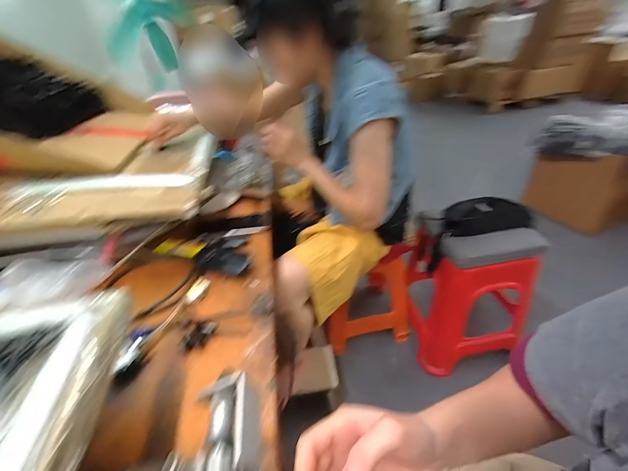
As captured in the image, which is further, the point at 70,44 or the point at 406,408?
the point at 70,44

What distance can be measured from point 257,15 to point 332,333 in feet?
3.150

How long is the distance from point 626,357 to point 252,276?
0.468 metres

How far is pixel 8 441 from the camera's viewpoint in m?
0.207

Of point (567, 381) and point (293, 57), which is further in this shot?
point (293, 57)

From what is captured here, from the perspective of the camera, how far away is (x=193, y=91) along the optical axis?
1.456 meters

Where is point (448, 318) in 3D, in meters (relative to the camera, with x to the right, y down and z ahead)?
(0.458, 0.282, 1.025)

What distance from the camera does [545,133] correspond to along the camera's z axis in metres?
1.642

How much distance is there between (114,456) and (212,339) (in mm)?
156

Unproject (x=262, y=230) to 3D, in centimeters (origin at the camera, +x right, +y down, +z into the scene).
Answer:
(-11.4, -1.2, 66.2)

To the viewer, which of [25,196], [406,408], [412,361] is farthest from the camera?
[412,361]

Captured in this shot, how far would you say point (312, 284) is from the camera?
70.9 centimetres

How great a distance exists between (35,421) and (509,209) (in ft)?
3.591

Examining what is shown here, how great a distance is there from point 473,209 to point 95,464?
979mm

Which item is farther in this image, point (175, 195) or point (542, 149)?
point (542, 149)

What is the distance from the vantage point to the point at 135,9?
1.207m

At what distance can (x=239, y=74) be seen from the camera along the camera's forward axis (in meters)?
1.280

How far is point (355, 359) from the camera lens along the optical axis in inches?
43.42

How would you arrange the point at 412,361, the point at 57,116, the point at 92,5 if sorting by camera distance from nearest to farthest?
the point at 57,116
the point at 412,361
the point at 92,5

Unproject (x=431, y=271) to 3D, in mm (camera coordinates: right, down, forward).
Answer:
(390, 118, 996)

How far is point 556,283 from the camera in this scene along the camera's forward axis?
146.8 centimetres

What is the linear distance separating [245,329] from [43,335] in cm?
22.8

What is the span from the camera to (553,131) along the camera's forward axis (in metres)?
1.635
